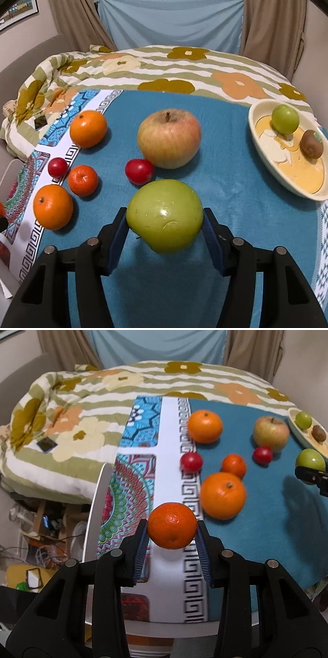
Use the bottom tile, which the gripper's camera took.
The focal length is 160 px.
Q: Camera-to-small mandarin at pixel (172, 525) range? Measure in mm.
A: 104
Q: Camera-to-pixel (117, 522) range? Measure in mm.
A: 192
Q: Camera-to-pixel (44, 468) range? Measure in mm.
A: 470
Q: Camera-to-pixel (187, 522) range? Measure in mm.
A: 107
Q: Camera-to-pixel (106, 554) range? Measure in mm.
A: 78
